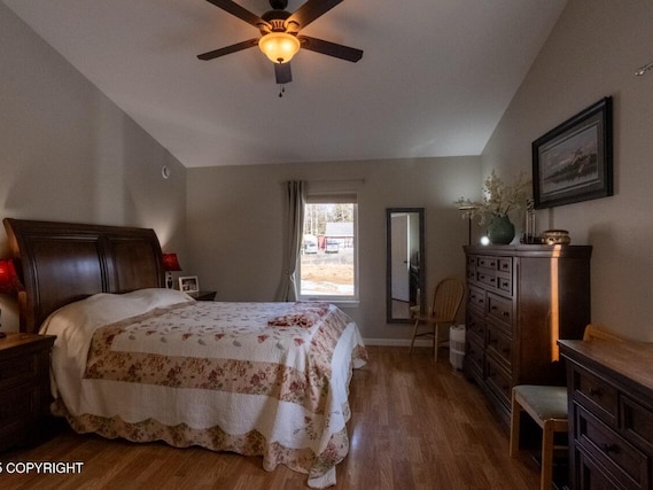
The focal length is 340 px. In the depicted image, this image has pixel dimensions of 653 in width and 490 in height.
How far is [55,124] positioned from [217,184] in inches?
81.2

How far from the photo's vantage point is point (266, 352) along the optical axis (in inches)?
84.9

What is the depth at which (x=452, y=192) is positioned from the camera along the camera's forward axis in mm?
4329

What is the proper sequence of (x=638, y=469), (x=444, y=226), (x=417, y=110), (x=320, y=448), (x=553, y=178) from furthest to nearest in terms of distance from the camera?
(x=444, y=226)
(x=417, y=110)
(x=553, y=178)
(x=320, y=448)
(x=638, y=469)

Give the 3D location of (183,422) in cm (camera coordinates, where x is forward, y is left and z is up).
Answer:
(217, 93, -115)

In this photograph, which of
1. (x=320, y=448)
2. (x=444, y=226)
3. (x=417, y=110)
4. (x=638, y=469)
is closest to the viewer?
(x=638, y=469)

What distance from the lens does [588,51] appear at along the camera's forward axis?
85.1 inches

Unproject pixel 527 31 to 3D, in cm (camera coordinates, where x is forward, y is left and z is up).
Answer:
(254, -152, 162)

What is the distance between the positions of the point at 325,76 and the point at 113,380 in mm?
2892

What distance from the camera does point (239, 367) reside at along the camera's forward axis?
215 centimetres

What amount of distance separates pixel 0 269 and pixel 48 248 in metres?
0.48

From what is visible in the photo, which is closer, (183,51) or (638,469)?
(638,469)

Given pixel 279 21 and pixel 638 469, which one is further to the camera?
pixel 279 21

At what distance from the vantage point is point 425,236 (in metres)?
4.36

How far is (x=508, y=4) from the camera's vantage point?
90.7 inches

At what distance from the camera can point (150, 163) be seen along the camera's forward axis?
407 centimetres

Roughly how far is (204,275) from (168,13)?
10.7 ft

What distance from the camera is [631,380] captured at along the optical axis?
1.08 meters

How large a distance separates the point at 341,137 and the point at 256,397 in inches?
117

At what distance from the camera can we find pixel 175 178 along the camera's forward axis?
457cm

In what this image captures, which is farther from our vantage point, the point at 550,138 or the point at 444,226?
the point at 444,226

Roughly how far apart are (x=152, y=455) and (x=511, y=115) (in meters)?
4.13

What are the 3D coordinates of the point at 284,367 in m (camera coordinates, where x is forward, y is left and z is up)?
(2.09, 0.26, -0.76)
